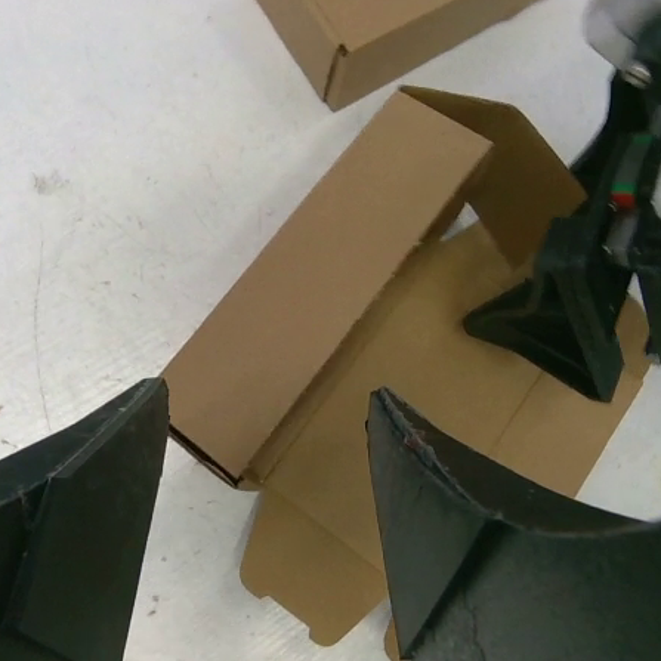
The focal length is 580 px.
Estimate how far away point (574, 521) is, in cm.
6.6
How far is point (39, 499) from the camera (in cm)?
7.7
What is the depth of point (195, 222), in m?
0.332
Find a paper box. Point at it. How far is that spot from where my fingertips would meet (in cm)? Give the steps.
Where the fingertips would meet: pixel (265, 397), depth ≈ 14.9 cm
Paper box: pixel (349, 308), depth ≈ 22.3 cm
Ahead = object depth - fingertip depth = 22.3 - 14.9 = 7.4 cm
Right of the fingertips ≈ 3.0 cm
Down from the fingertips ≈ -2.6 cm
Straight-line distance = sqrt(ahead^2 + right^2 + down^2) = sqrt(7.4^2 + 3.0^2 + (-2.6)^2) = 8.4 cm
